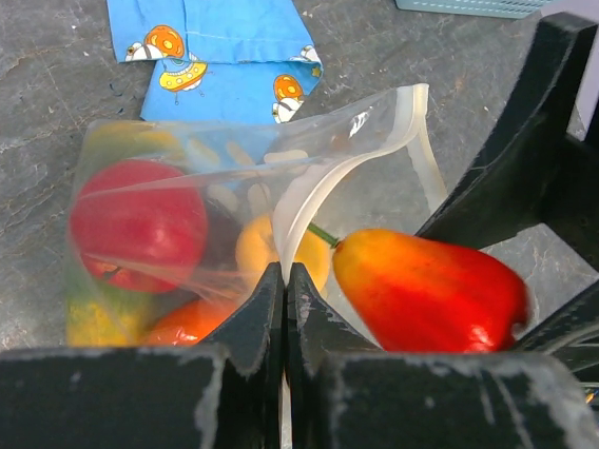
**Question:** Which is closest to the camera between the red fruit at pixel (139, 221) and the blue wrapper at pixel (224, 26)? Reply in plain English.
**Answer:** The nearer one is the red fruit.

**Question:** I want to know how far point (130, 100) is from the camera. Reply in plain English.
**Answer:** 34.6cm from the camera.

**Question:** Estimate the distance between the camera and point (514, 385). Reply in plain English.
**Answer:** Its depth is about 3.2cm.

**Question:** Depth of point (327, 79) from the viewer? Reply in plain English.
**Answer:** Depth: 44.9cm.

**Question:** Say which is more distant from the camera: point (521, 262) or point (585, 62). Reply in plain English.
**Answer:** Point (521, 262) is the more distant one.

